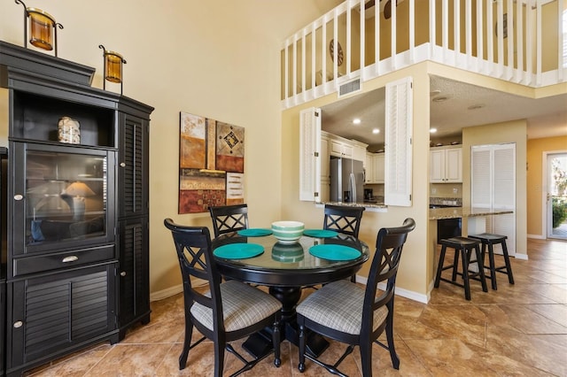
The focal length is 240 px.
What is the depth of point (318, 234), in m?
2.26
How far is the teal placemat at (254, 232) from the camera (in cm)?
230.6
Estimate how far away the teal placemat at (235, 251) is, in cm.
165.4
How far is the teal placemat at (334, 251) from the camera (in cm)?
161.8
